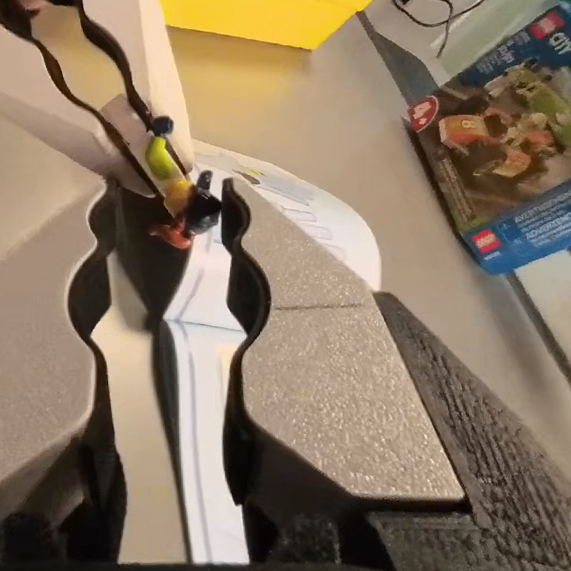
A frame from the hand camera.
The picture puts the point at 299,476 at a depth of 7 cm.
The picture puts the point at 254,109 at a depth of 36 cm.
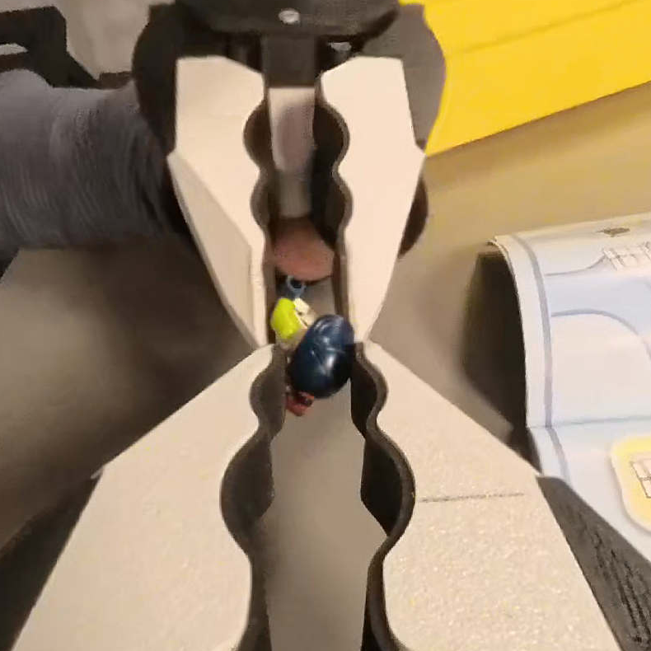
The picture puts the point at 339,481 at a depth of 21 cm.
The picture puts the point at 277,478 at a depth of 22 cm.
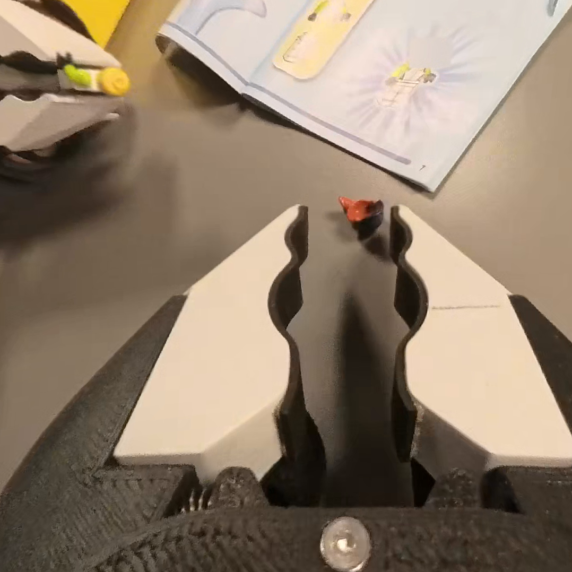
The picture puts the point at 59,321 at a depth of 27 cm.
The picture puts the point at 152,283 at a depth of 23 cm.
